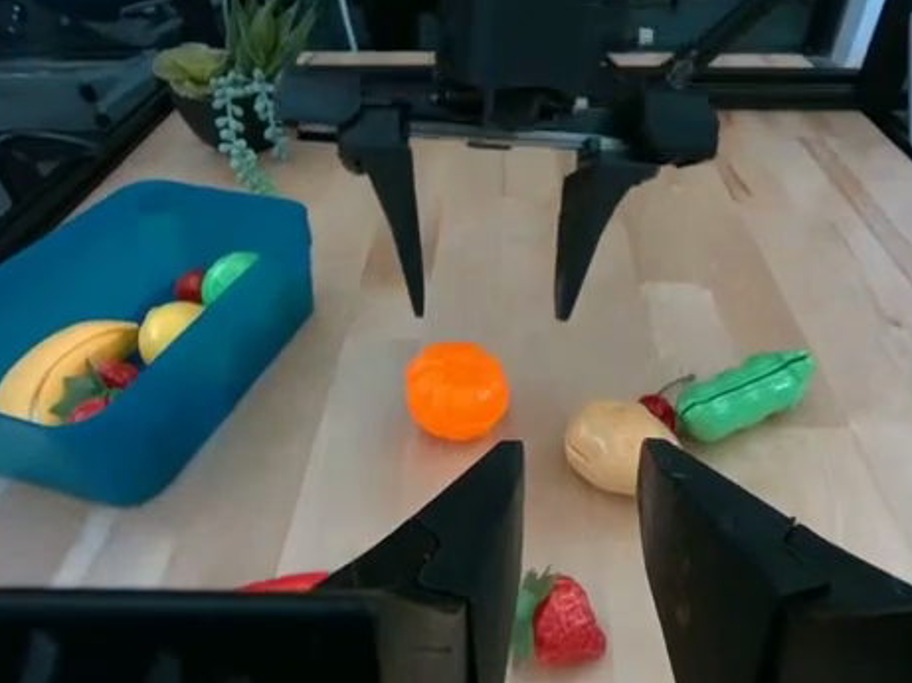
If the arm on the image's right takes whichever of the two is further right, which does it take, the banana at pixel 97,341 or the red strawberry at pixel 560,634? The red strawberry
If the photo were rotated 180 degrees, which side of the banana would the red strawberry at pixel 560,634 be on, right or left? Left
To touch the red strawberry at pixel 560,634, would the camera have to travel farther than the banana is from it? No
A laser rangefinder at the camera fires one pulse that strikes both the red strawberry at pixel 560,634 and the banana. Does the reflection off the red strawberry at pixel 560,634 come back later? No
